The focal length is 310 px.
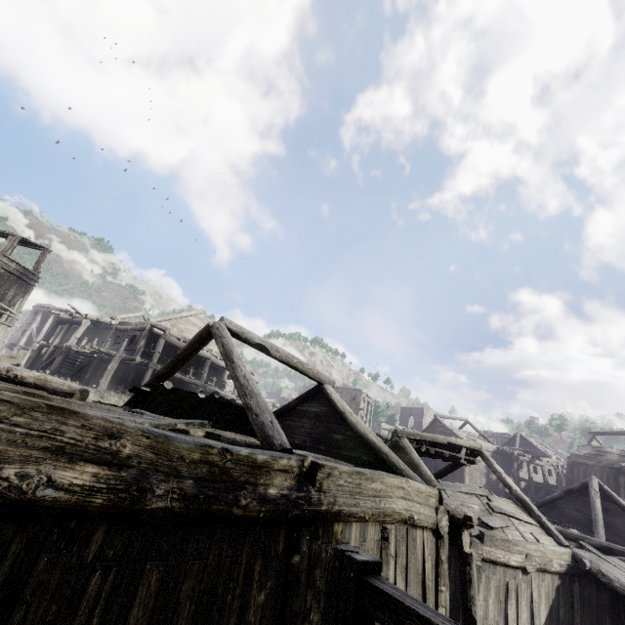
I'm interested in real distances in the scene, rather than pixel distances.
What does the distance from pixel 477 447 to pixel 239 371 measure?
15457 mm

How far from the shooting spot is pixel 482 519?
11.6 metres

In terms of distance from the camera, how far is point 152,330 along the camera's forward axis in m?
23.7

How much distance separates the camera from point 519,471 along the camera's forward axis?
38.3 metres

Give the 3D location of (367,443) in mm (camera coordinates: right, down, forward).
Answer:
(1621, 3858, 9180)

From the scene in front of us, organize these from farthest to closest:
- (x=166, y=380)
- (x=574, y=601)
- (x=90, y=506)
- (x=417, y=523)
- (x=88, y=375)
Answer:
(x=88, y=375) > (x=574, y=601) > (x=166, y=380) > (x=417, y=523) > (x=90, y=506)

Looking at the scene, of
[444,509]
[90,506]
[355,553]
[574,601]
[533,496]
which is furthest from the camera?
[533,496]

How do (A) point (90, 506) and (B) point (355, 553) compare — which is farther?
(A) point (90, 506)

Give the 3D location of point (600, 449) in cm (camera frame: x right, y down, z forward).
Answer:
(2787, 1330, 3028)

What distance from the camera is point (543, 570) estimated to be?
11.5 metres

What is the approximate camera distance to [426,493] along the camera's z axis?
7.20 meters

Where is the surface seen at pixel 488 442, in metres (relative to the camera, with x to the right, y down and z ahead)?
(22.09, 16.34, 39.16)

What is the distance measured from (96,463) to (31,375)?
718 centimetres

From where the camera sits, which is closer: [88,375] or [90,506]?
[90,506]

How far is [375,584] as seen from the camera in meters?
2.24

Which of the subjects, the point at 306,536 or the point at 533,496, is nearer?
the point at 306,536

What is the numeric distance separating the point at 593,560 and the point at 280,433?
14.8 metres

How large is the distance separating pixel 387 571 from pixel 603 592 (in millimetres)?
13466

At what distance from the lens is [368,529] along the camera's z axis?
5605 millimetres

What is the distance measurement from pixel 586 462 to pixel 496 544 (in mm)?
27953

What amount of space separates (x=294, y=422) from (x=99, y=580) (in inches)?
362

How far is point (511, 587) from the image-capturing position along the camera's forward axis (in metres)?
10.9

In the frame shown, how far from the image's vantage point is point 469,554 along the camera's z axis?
328 inches
